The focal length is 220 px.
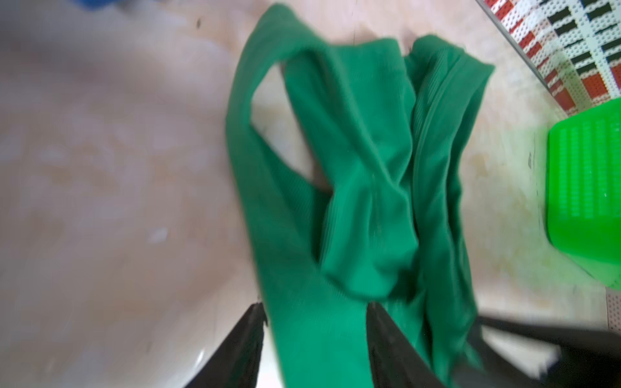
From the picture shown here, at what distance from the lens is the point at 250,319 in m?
0.080

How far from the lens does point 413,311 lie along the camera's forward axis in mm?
160

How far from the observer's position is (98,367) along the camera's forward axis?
0.285 ft

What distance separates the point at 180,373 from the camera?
99 mm

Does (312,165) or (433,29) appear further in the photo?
(433,29)

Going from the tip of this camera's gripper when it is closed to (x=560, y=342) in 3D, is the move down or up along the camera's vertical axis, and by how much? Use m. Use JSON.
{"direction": "down", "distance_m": 0.026}

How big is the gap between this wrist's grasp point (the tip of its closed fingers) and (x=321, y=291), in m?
0.036

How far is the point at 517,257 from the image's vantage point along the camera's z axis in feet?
0.890

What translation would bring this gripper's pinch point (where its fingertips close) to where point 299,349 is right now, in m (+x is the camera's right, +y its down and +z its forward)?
(-0.007, 0.033, 0.031)

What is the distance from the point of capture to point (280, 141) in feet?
0.428

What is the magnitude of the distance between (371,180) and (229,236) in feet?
0.290

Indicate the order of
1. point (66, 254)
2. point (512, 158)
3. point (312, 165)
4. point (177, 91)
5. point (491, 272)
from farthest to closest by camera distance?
point (512, 158)
point (491, 272)
point (312, 165)
point (177, 91)
point (66, 254)

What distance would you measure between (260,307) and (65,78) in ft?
0.387

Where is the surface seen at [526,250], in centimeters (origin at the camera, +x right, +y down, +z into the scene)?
(27.7, 7.2, 28.4)

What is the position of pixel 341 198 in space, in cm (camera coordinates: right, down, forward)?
(1.7, 0.4, 13.1)

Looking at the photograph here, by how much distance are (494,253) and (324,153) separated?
0.241 metres

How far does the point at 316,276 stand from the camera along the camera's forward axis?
128mm

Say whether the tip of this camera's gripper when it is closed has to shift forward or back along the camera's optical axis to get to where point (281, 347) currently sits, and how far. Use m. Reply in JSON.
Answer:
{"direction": "forward", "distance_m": 0.028}

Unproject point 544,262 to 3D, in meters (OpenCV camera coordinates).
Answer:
(0.329, 0.093, 0.310)

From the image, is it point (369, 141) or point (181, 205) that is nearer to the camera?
point (181, 205)

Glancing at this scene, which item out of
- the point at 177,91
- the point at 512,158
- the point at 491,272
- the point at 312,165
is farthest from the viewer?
the point at 512,158

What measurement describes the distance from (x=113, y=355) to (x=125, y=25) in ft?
0.442

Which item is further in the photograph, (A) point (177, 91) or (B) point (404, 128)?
(B) point (404, 128)

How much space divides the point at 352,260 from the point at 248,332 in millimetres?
77

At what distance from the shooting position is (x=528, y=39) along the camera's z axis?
372 millimetres

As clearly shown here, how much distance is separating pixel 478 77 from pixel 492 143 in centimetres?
13.2

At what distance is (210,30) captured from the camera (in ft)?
0.384
